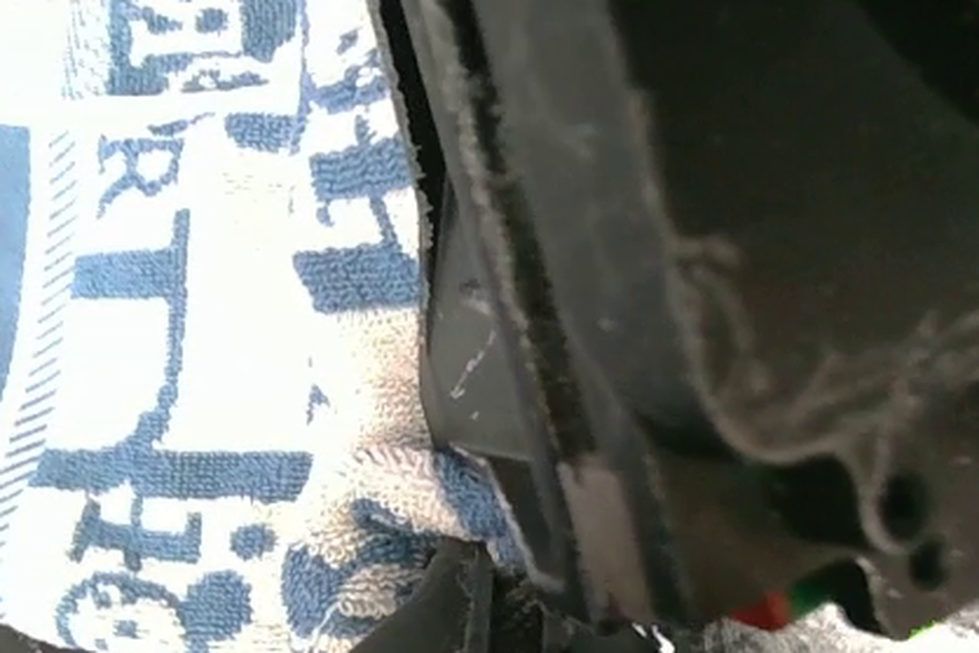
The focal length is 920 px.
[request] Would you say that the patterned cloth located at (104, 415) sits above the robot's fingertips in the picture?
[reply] yes
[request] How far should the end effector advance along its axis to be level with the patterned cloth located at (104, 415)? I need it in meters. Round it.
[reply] 0.04
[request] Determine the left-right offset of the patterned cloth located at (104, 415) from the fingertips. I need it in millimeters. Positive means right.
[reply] -82
